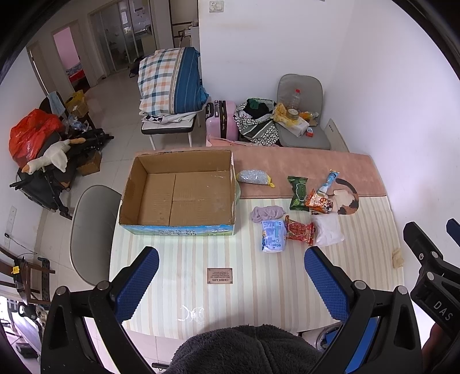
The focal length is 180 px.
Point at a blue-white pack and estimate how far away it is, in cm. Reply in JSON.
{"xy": [272, 236], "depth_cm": 54.7}
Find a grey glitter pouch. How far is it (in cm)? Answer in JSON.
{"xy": [253, 177], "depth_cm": 65.7}
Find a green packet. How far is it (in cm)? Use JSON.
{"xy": [298, 189], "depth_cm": 63.2}
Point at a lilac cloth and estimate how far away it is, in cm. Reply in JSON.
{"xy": [267, 213], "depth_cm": 61.8}
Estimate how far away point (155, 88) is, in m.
1.086
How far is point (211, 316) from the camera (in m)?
0.452
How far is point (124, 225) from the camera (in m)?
0.476
